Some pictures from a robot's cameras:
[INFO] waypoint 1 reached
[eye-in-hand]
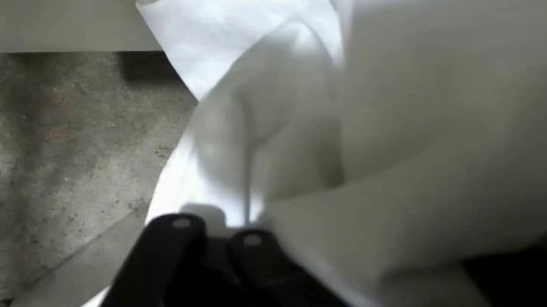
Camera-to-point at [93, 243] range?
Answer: roughly 87 centimetres
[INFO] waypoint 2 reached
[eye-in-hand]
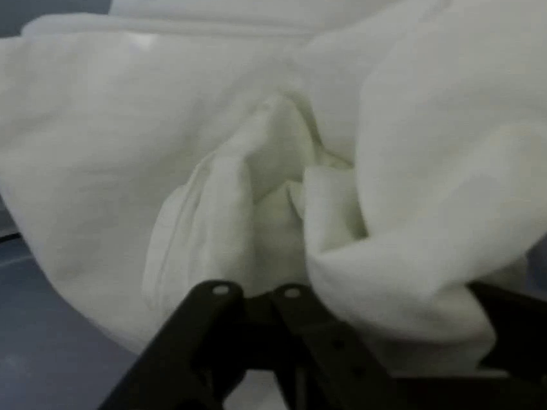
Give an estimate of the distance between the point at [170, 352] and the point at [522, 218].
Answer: roughly 9 centimetres
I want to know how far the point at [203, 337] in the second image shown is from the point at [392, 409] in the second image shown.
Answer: roughly 5 centimetres
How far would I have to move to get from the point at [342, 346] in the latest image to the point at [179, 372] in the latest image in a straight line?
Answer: roughly 3 centimetres
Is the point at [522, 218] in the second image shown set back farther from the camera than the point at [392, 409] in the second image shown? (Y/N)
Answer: Y
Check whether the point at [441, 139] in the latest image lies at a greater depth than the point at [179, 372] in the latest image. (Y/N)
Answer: Y
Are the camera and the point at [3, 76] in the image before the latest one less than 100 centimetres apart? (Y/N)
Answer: Y
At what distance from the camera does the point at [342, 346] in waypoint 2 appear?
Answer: roughly 9 centimetres
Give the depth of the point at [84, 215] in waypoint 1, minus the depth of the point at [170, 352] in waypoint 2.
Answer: 77 centimetres
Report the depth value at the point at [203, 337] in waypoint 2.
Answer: roughly 11 centimetres
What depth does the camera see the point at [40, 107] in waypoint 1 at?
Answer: roughly 85 centimetres
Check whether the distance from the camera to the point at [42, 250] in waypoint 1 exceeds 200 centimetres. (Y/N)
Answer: N
